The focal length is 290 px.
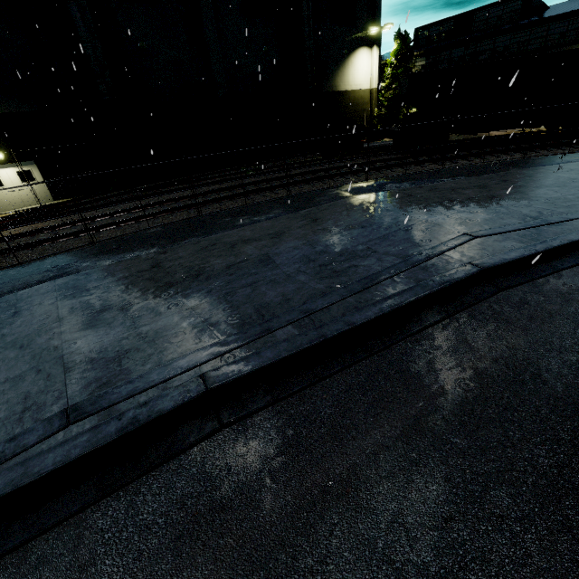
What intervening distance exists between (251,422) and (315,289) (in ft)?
8.61

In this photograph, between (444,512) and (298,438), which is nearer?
(444,512)

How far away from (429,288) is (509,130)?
30.0m

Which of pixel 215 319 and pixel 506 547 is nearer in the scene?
pixel 506 547

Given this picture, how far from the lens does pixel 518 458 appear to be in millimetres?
2701

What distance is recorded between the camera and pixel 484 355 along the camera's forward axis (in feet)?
12.5

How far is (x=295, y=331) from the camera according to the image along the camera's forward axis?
430 centimetres

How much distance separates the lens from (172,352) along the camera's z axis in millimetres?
4191

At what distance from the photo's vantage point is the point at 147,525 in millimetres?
2578

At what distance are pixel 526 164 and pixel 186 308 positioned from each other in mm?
15979

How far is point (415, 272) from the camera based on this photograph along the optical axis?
17.7ft

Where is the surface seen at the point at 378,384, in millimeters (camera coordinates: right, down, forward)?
(1113, 1181, 3615)

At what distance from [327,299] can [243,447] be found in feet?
8.51

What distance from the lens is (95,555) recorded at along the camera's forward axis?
95.8 inches

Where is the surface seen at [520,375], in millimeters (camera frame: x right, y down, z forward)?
(2779, 1039, 3480)

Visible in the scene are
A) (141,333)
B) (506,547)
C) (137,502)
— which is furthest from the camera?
(141,333)

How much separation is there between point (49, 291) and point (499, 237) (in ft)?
33.0

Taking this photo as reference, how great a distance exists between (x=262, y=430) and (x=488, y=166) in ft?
51.7

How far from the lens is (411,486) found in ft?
8.54

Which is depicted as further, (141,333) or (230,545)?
(141,333)

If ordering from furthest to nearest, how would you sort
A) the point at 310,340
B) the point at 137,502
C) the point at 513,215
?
the point at 513,215
the point at 310,340
the point at 137,502

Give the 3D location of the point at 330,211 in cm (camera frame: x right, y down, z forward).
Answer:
(135, -256, 948)

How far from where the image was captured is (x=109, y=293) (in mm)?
6086
